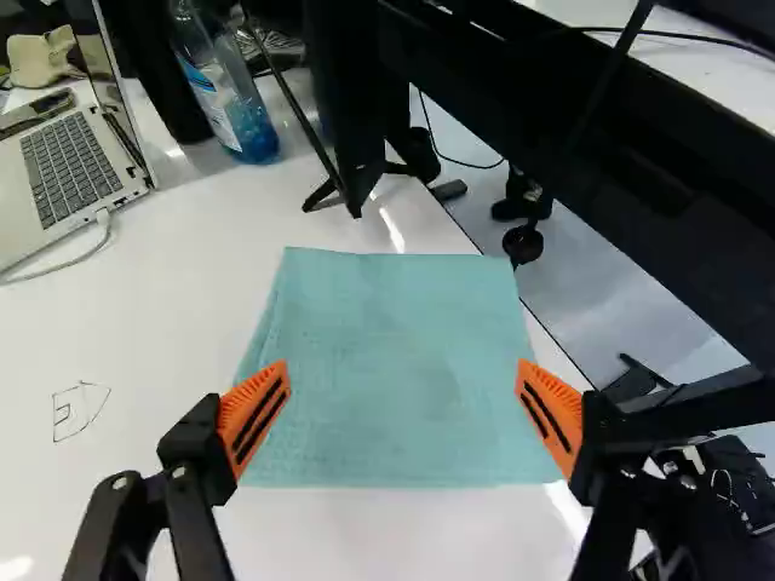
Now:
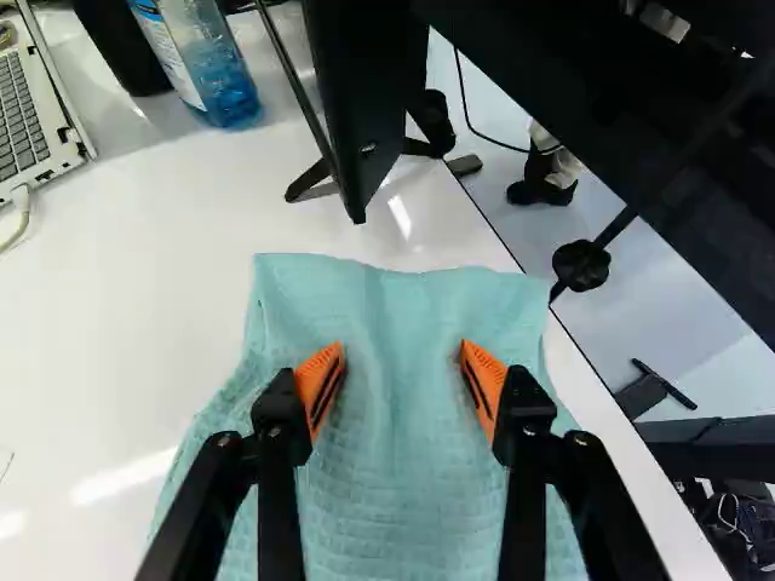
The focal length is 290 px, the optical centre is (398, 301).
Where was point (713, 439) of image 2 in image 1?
[676, 400]
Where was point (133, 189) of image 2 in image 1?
[190, 209]
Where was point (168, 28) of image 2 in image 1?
[218, 95]
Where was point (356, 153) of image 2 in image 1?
[352, 169]
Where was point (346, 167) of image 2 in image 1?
[345, 176]
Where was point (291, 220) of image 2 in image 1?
[306, 226]
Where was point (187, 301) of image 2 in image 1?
[236, 281]
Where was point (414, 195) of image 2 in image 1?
[397, 204]
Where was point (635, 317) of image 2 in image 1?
[619, 316]
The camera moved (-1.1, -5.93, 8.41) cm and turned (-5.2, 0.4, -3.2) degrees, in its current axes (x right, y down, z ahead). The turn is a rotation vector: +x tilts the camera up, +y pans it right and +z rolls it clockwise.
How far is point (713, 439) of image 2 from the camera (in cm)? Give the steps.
Same point in image 1: (676, 400)
Lens distortion: too large to triangulate
Depth ≈ 41.9 cm
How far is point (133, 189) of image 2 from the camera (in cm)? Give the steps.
Same point in image 1: (190, 209)
Lens distortion: small
Corrected for the turn = (190, 209) rotated by (5.2, -0.4, 3.2) degrees = (186, 166)
Shift in x = 186 − 133 = 53 px
Pixels from centre = 186 − 398 = -212 px
Depth = (focal length × move right − pixels from centre × move ahead) / shift = (290 × (-1.1) − (-212) × 8.41) / 53 = (-319 − (-1782.92)) / 53 = 1463.92 / 53 = 27.6 cm
